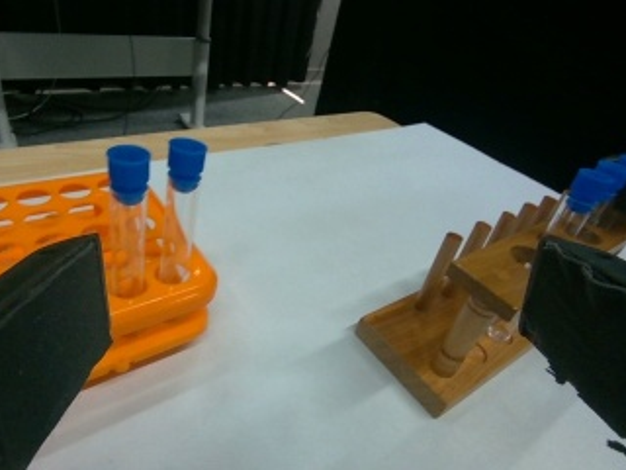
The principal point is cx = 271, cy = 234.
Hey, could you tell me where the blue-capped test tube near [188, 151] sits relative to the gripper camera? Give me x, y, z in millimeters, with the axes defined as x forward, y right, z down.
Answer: (174, -34, -34)
